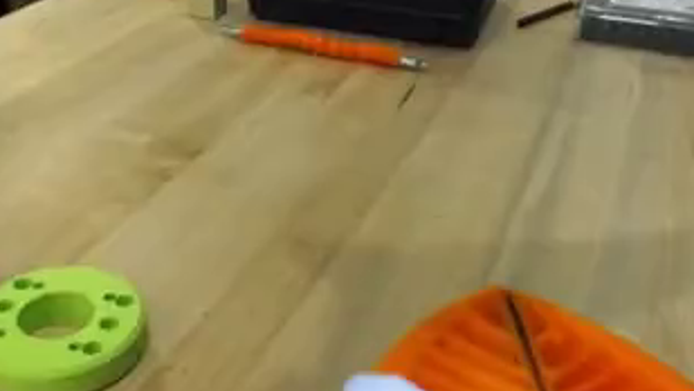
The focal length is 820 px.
The segment joining the surface at (x=668, y=230) and the surface at (x=333, y=113) has a length of 0.268 m.
The surface at (x=324, y=25) is farther from the camera than the surface at (x=7, y=291) by 0.404 m.
The nearer to the camera, of the surface at (x=333, y=113) and the surface at (x=668, y=230), is the surface at (x=668, y=230).
The distance from the camera to the surface at (x=488, y=219) is 0.545 m.
The z-distance from the camera to the surface at (x=313, y=279) is 0.475 m.
